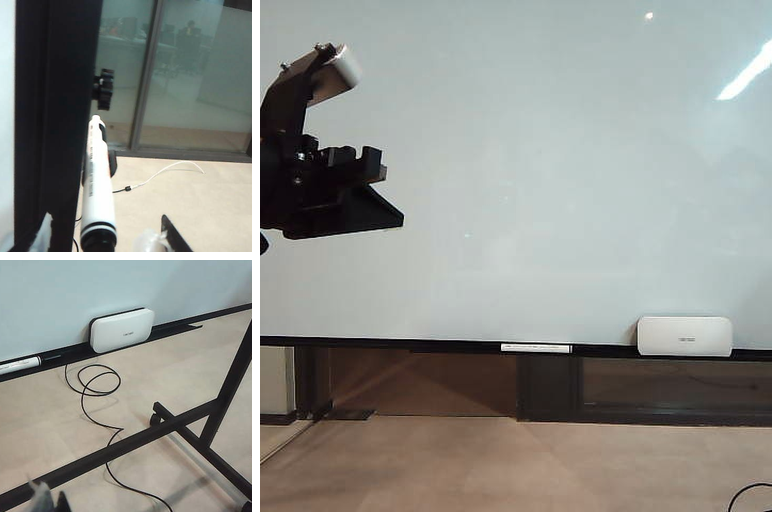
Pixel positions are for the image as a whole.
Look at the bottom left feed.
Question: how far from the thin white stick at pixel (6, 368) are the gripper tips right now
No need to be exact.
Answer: 40 cm

